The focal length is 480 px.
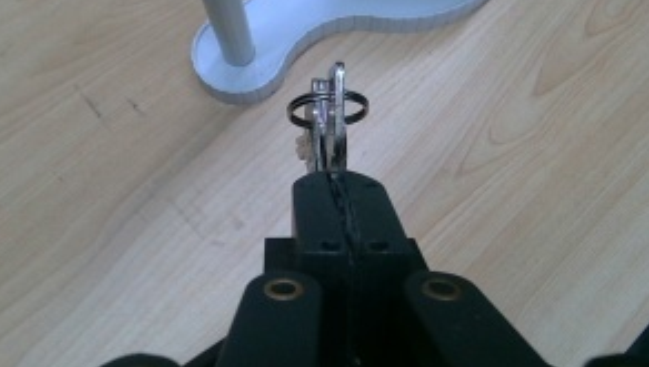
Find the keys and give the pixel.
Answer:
[327, 136]

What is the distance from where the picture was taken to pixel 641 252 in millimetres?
284

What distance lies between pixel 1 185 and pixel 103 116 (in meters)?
0.074

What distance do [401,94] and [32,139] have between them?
9.09 inches

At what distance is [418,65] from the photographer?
30.9 centimetres

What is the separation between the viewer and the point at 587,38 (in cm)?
31.8

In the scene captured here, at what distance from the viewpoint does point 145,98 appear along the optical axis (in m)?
0.295

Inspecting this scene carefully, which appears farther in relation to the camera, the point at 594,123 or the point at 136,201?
the point at 594,123

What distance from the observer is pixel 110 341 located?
0.258 metres

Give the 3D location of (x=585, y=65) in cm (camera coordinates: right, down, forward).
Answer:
(16.2, -7.3, 31.3)

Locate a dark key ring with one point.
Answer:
(327, 107)

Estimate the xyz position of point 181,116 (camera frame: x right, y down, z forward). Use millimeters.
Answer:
(-89, -41, 293)

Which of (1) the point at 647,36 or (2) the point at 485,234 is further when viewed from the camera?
(1) the point at 647,36

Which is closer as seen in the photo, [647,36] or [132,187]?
[132,187]

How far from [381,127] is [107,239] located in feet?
0.575

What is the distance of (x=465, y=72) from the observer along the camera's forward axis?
1.012 ft

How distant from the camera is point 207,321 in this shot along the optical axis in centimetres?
26.4

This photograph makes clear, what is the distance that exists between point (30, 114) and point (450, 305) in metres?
0.305

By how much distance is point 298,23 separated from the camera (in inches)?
11.79
